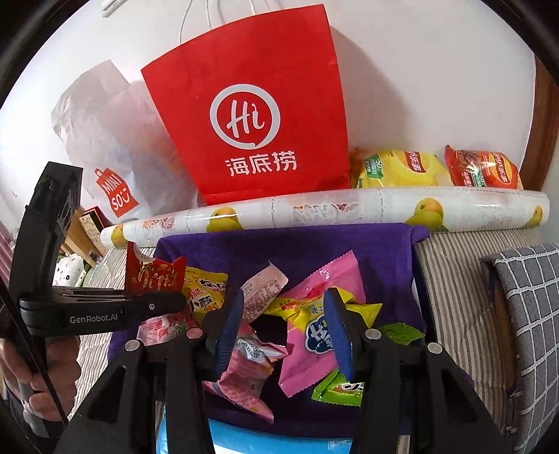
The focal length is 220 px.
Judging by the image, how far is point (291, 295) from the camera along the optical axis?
0.657 feet

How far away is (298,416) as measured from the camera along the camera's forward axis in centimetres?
13.5

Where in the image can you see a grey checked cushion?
(524, 297)

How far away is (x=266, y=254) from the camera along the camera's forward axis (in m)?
0.258

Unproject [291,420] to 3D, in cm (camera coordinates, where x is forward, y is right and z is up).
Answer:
(13.3, 0.7, -15.4)

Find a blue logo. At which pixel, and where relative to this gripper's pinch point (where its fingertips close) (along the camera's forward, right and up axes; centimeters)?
(310, 335), offset (0.7, 1.7, -3.1)

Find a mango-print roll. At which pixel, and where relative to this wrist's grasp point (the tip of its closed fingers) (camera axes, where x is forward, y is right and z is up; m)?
(349, 206), offset (0.097, 0.070, 0.070)

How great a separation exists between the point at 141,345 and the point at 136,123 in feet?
1.049

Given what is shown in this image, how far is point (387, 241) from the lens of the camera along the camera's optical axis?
0.211 meters

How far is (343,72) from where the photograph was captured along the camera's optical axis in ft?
0.789

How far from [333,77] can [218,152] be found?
168 millimetres

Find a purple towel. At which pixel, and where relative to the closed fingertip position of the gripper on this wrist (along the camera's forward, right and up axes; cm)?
[300,244], offset (11.7, 1.7, 2.9)

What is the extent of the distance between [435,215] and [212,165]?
0.291 meters

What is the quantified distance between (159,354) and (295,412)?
14.0 cm

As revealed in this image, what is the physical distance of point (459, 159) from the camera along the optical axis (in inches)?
9.99

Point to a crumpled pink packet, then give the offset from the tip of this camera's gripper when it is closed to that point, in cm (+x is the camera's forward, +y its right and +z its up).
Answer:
[244, 380], offset (0.0, -3.0, -6.7)

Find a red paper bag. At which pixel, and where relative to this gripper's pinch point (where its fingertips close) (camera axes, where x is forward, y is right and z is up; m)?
[252,122], offset (0.088, -0.037, 0.167)

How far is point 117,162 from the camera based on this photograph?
0.775ft

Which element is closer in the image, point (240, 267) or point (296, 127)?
point (296, 127)

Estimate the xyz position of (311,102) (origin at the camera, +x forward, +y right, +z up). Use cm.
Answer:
(19.3, 2.9, 14.2)

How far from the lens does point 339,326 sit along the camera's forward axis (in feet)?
0.262

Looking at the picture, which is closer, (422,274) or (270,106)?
(422,274)
